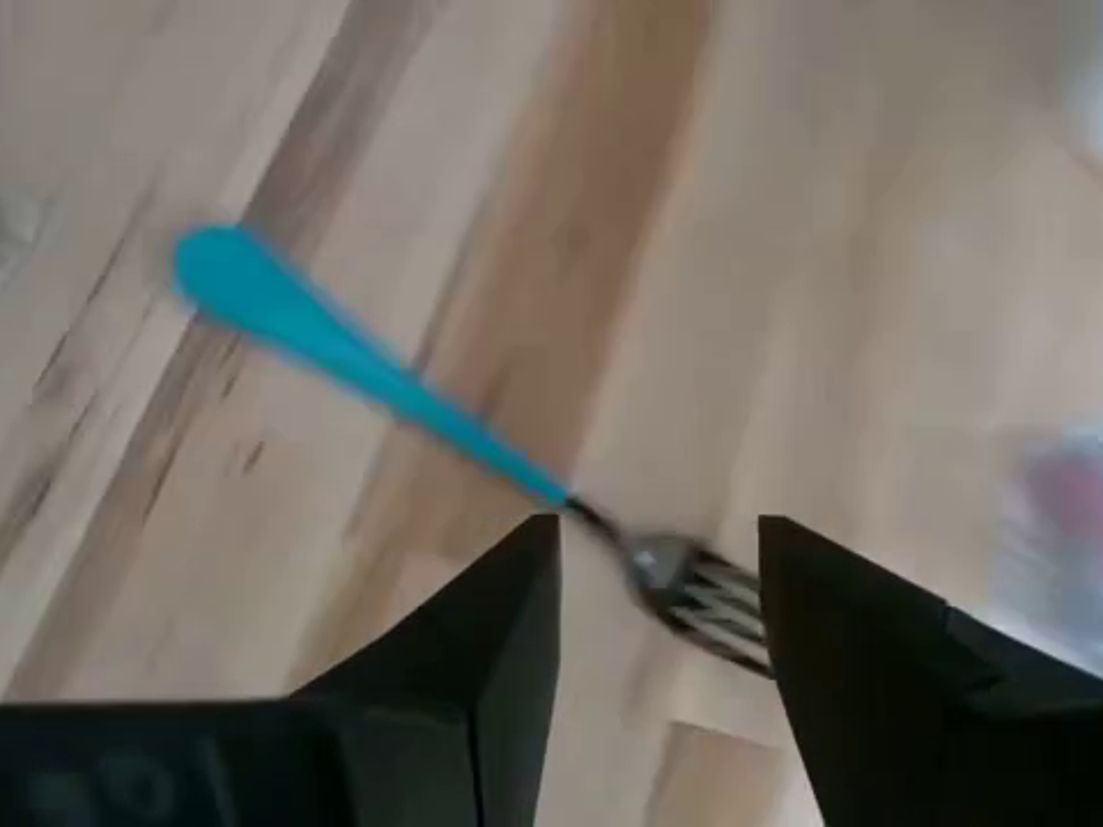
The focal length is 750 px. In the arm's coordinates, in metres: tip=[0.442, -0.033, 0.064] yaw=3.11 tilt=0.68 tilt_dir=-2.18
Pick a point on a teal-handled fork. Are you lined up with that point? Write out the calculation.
Teal-handled fork: at (249, 290)
Going straight down, the gripper lands at: (520, 549)
Error right in the picture ≈ -0.062 m
Error up in the picture ≈ 0.052 m
Picture right, in the arm's axes = (cos(yaw), sin(yaw)) = (cos(3.11), sin(3.11)) = (-1.000, 0.032)
Picture up, in the arm's axes = (-sin(yaw), cos(yaw)) = (-0.032, -1.000)
Move = error right × picture right + error up × picture up = -0.062 × (-1.000, 0.032) + 0.052 × (-0.032, -1.000) = (0.060, -0.054) m
New position = tip + move = (0.442, -0.033) + (0.060, -0.054) = (0.502, -0.087) m
Distance to move = √(0.060² + (-0.054)²) = 0.081 m
Lined up (within 0.02 m)? 0.081 ≥ 0.02, so no
